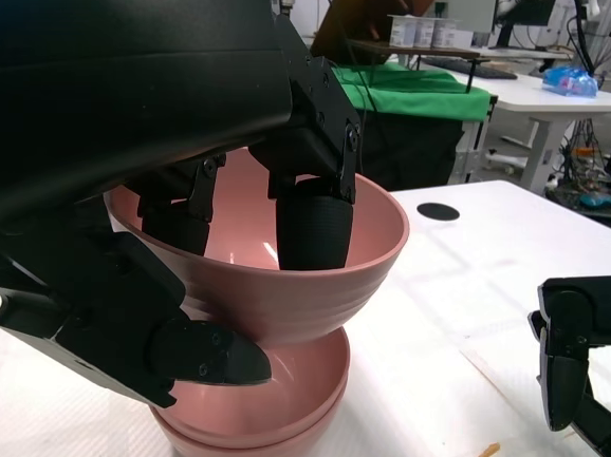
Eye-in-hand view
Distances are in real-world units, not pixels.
The segment joining the spot at (53, 280) and the spot at (233, 272) has a length of 4.6 cm.
The depth of the spot at (233, 272) is 11.3 cm.
Out of the spot at (513, 79) and the spot at (512, 342), closest to the camera is the spot at (512, 342).
